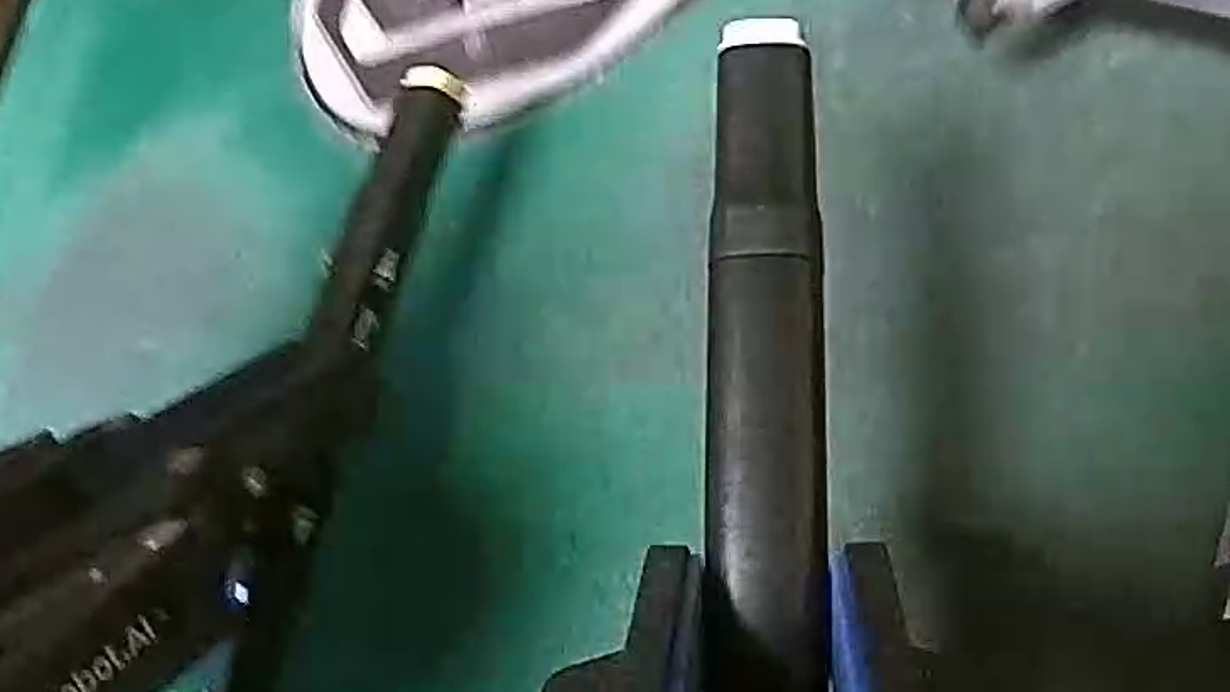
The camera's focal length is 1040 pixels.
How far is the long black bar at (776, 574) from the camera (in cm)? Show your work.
Physical size ≈ 1.3 cm
Endpoints: (707, 575), (823, 574)
Apparent size = √((823 − 707)² + (575 − 574)²) = 116 px
Depth = focal length × physical size ÷ apparent size = 1040 × 1.3 ÷ 116 = 11.7 cm
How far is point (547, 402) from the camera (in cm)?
21.3
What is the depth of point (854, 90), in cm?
20.8
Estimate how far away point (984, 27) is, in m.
0.177
